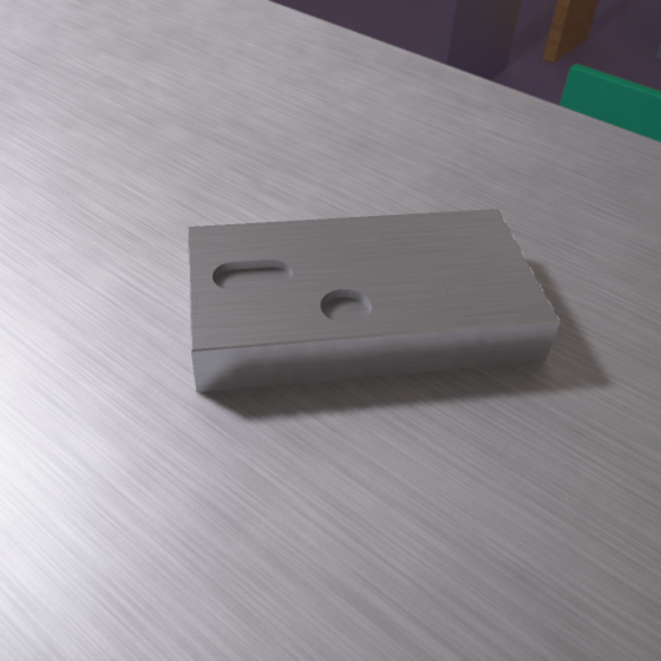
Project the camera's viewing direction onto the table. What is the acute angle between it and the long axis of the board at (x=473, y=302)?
78°

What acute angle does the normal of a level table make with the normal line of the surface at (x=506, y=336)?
90°

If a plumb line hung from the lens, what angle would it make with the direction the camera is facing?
46°

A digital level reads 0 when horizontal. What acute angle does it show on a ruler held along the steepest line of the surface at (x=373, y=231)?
0°

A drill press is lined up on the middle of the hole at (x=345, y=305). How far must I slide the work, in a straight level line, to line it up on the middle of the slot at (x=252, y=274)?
0.03 meters

